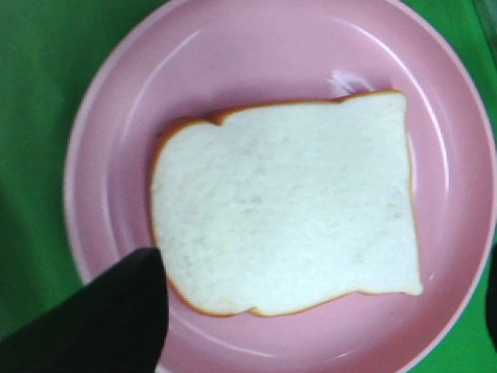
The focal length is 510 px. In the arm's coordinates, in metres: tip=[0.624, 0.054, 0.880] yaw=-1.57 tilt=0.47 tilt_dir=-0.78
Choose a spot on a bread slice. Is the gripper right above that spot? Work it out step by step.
Bread slice: at (282, 213)
Where the gripper would land: (232, 206)
Offset right in the picture: about 0.022 m
Offset up in the picture: about -0.003 m
Picture right, in the arm's axes = (cos(yaw), sin(yaw)) = (cos(-1.57), sin(-1.57)) = (0.001, -1.000)
Picture up, in the arm's axes = (-sin(yaw), cos(yaw)) = (1.000, 0.001)
Move = offset right * picture right + offset up * picture up = 0.022 * (0.001, -1.000) + (-0.003) * (1.000, 0.001) = (-0.003, -0.022) m
New position = tip + move = (0.624, 0.054) + (-0.003, -0.022) = (0.621, 0.032) m
Length of the move = sqrt((-0.003)^2 + (-0.022)^2) = 0.022 m
Lined up (within 0.02 m)? 0.022 >= 0.02, so no
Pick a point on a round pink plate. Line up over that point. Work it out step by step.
Round pink plate: at (266, 33)
Where the gripper would land: (232, 206)
Offset right in the picture: about 0.019 m
Offset up in the picture: about 0.082 m
Picture right, in the arm's axes = (cos(yaw), sin(yaw)) = (cos(-1.57), sin(-1.57)) = (0.001, -1.000)
Picture up, in the arm's axes = (-sin(yaw), cos(yaw)) = (1.000, 0.001)
Move = offset right * picture right + offset up * picture up = 0.019 * (0.001, -1.000) + 0.082 * (1.000, 0.001) = (0.082, -0.019) m
New position = tip + move = (0.624, 0.054) + (0.082, -0.019) = (0.706, 0.035) m
Length of the move = sqrt(0.082^2 + (-0.019)^2) = 0.084 m
Lined up to begin with (within 0.02 m)? 0.084 >= 0.02, so no
